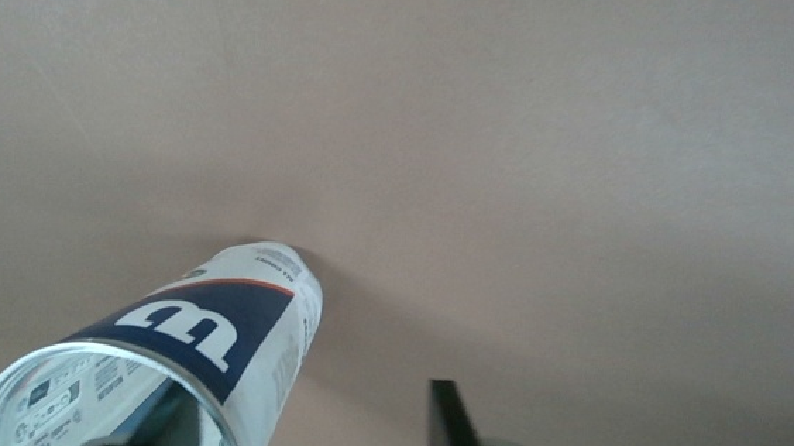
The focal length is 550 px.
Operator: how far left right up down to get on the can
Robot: Left: 2.8 cm, then up: 2.5 cm
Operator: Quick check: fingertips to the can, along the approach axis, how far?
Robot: About 1.1 cm
